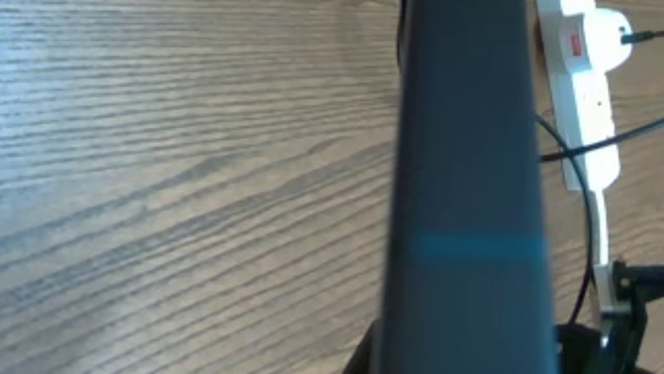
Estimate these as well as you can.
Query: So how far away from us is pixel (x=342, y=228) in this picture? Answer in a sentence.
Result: Relative to the camera, pixel (x=342, y=228) sits at a depth of 40.4 cm.
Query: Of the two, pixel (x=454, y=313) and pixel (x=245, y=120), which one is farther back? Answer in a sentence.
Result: Between pixel (x=454, y=313) and pixel (x=245, y=120), the one lying at greater depth is pixel (x=245, y=120).
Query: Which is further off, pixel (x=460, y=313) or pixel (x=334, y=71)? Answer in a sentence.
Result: In this photo, of pixel (x=460, y=313) and pixel (x=334, y=71), the more distant one is pixel (x=334, y=71).
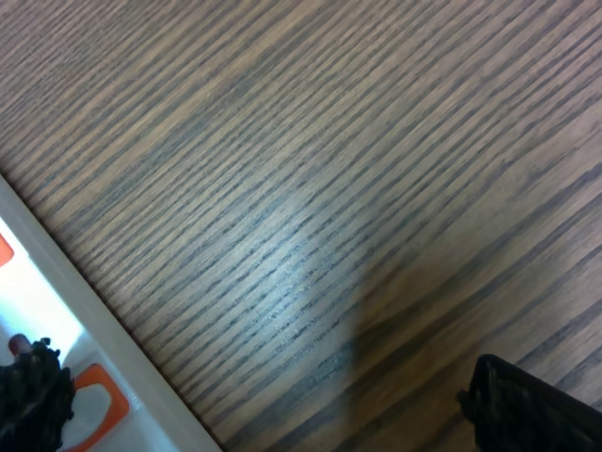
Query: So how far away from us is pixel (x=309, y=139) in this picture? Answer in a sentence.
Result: Relative to the camera, pixel (x=309, y=139) sits at a depth of 12.4 cm.
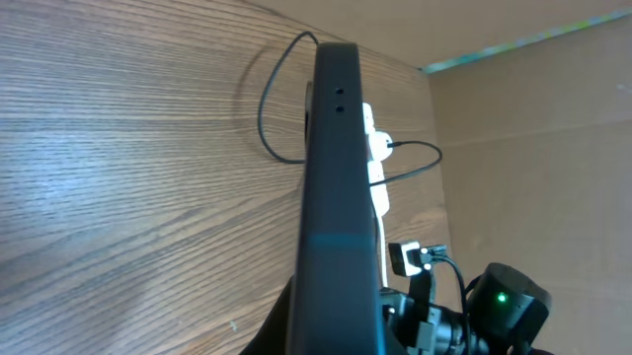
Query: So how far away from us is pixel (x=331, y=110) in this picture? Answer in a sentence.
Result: Relative to the camera, pixel (x=331, y=110) sits at a depth of 8.8 cm.
